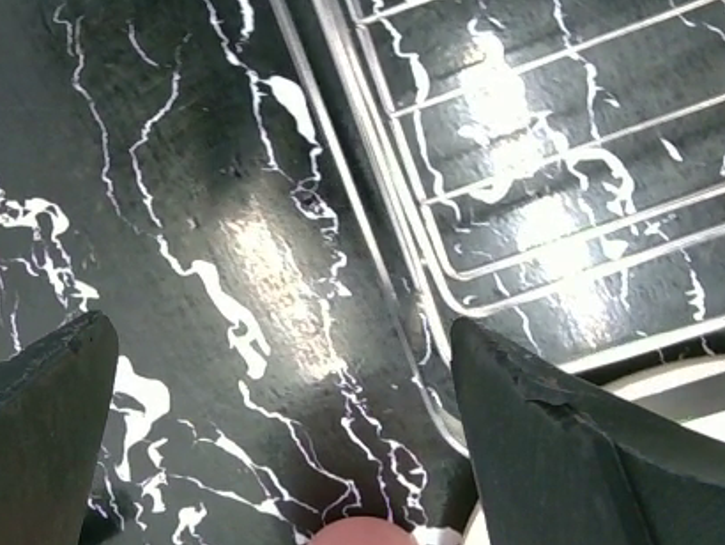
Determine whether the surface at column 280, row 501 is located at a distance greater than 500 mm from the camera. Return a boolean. False
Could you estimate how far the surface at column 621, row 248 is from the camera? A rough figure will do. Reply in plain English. The surface at column 621, row 248 is at a depth of 262 mm.
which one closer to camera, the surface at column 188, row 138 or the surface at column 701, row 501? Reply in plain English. Comparing how far the surface at column 188, row 138 and the surface at column 701, row 501 are from the camera, the nearer is the surface at column 701, row 501.
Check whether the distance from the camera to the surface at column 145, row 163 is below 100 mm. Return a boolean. False
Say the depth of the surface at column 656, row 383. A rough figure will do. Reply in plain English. As far as I can tell, the surface at column 656, row 383 is 271 mm from the camera.
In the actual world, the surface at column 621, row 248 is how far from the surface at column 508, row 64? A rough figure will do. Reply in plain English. The actual distance between the surface at column 621, row 248 and the surface at column 508, row 64 is close to 80 mm.
